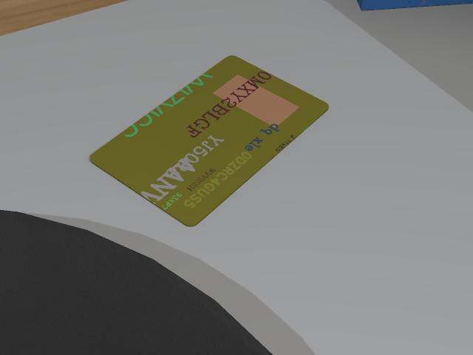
Can you tell me which is farther away, pixel x=111, y=61 or pixel x=446, y=246? pixel x=111, y=61
Can you tell me which is farther away, pixel x=93, y=333 or the card at x=208, y=138? the card at x=208, y=138
Can you tell me which is farther away, pixel x=335, y=249 or pixel x=167, y=100? pixel x=167, y=100
